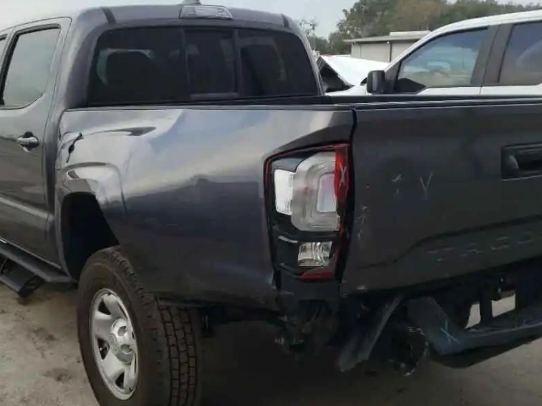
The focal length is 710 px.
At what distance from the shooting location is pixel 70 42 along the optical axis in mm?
3541

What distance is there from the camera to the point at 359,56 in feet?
106

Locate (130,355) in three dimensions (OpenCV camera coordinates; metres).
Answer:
(-0.60, 0.65, 2.99)

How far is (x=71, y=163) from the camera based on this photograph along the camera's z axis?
3.22m

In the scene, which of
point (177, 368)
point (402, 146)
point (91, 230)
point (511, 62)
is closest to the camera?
point (402, 146)

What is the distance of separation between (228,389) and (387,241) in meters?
1.57

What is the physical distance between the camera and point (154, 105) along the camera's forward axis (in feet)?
12.0

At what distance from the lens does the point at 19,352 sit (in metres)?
3.94

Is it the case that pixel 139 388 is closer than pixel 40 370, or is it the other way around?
pixel 139 388

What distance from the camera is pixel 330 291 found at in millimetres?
2258

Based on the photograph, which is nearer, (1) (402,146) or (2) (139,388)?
(1) (402,146)

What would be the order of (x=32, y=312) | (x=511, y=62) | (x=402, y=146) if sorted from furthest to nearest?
(x=511, y=62) > (x=32, y=312) > (x=402, y=146)

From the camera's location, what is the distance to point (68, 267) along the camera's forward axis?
3.46m

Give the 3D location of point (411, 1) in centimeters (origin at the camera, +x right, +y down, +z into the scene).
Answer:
(1046, -1509, 5356)

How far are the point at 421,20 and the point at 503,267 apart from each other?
47.9 metres

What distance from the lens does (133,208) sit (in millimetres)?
2773

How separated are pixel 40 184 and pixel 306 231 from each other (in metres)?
1.89

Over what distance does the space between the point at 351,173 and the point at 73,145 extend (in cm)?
158

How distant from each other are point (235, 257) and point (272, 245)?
0.17m

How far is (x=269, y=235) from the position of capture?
2283 millimetres

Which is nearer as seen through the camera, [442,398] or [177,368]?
[177,368]

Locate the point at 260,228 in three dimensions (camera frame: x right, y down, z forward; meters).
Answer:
(-0.03, 0.08, 2.30)

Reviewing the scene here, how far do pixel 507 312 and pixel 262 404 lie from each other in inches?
48.4
